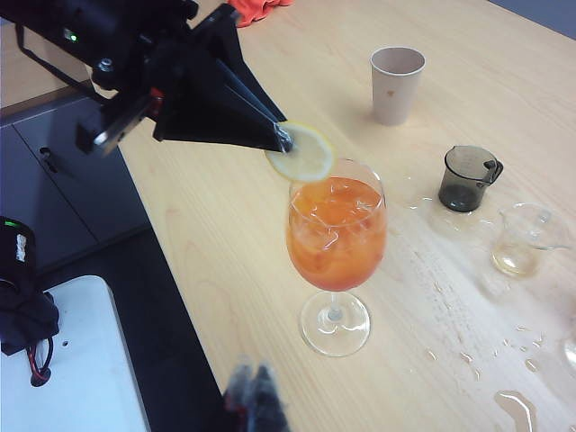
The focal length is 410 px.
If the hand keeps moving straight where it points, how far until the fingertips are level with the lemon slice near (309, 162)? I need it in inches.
roughly 7.2 in
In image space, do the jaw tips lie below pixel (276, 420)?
no
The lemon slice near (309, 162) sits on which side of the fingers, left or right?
right
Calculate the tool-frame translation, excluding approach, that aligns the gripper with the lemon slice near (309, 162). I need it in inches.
right by 0.6 in; down by 1.1 in
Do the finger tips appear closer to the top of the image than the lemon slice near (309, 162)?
no
